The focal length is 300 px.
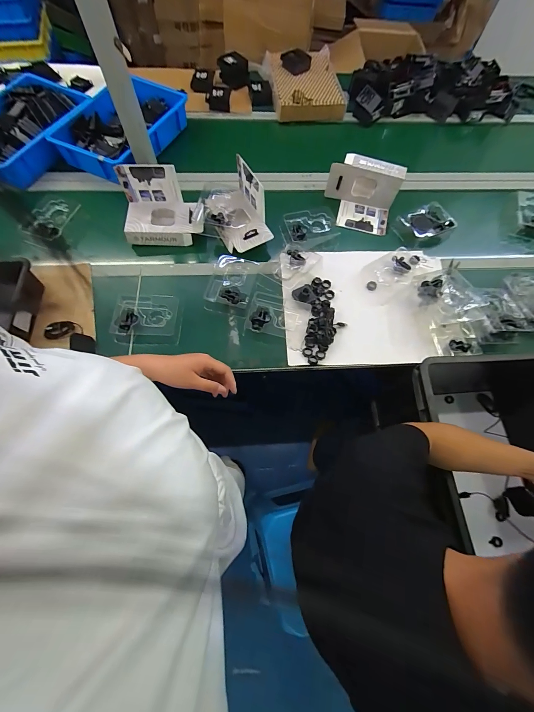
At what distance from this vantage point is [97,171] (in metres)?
0.97

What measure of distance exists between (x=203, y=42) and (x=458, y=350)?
217.6cm

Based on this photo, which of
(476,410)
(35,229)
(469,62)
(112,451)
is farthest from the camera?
(469,62)

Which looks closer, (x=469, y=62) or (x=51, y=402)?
(x=51, y=402)

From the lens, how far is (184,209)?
0.91 meters

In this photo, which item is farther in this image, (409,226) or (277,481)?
(277,481)

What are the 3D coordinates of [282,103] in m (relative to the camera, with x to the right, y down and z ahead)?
(0.058, -0.956, 1.121)

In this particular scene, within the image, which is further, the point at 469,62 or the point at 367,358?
the point at 469,62

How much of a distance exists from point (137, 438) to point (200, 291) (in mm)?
640

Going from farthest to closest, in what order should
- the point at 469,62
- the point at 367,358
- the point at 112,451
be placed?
the point at 469,62
the point at 367,358
the point at 112,451

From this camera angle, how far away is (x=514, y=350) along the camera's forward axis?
2.487 feet

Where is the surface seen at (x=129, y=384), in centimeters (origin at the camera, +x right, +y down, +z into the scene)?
(-14.3, 2.9, 30.7)

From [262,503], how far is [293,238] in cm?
92.8

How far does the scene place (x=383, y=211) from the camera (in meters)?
0.98

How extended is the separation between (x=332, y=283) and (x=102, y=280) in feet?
2.10

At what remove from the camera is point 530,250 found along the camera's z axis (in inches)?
39.41

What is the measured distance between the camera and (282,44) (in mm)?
1360

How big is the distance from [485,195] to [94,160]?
134.0 centimetres

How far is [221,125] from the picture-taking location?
117.5cm

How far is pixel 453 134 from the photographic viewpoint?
1.25m

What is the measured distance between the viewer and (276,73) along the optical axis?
1.25 m

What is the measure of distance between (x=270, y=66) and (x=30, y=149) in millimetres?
992

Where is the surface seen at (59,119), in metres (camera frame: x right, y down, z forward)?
(-0.671, -0.764, 0.959)
